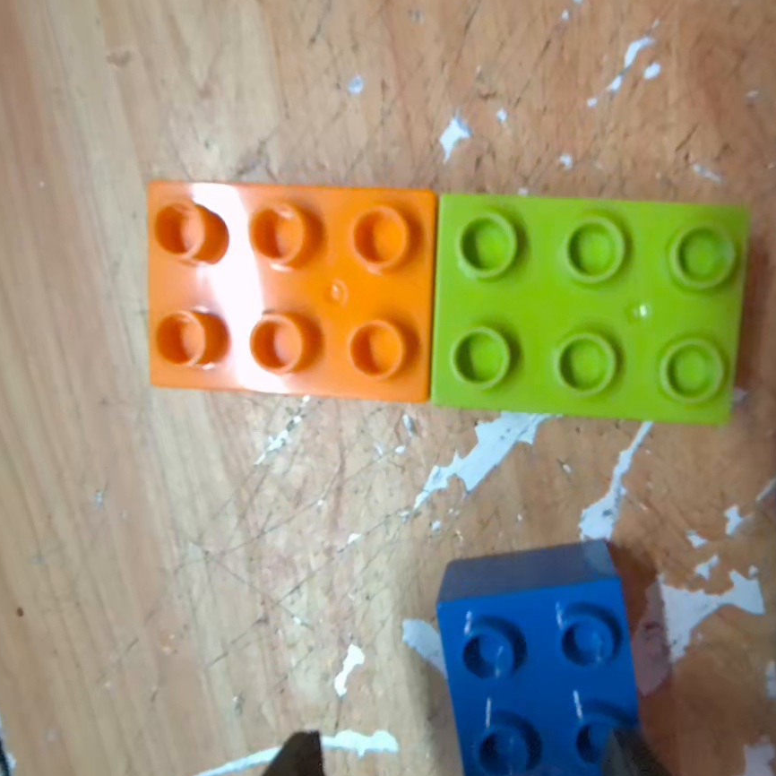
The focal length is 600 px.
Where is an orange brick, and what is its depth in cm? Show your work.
Location: (288, 275)
Endpoints: (149, 286), (431, 296)
Size in the image = √((431 - 149)² + (296 - 286)²) = 282 px
Physical size ≈ 5.1 cm
Distance from the camera = focal length × physical size / size in the image = 600 × 5.1 / 282 = 10.9 cm
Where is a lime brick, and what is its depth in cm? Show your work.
Location: (587, 294)
Endpoints: (436, 302), (740, 315)
Size in the image = √((740 - 436)² + (315 - 302)²) = 304 px
Physical size ≈ 5.1 cm
Distance from the camera = focal length × physical size / size in the image = 600 × 5.1 / 304 = 10.1 cm
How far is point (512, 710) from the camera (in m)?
0.10
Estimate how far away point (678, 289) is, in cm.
9.9
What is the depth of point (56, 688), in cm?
13.3
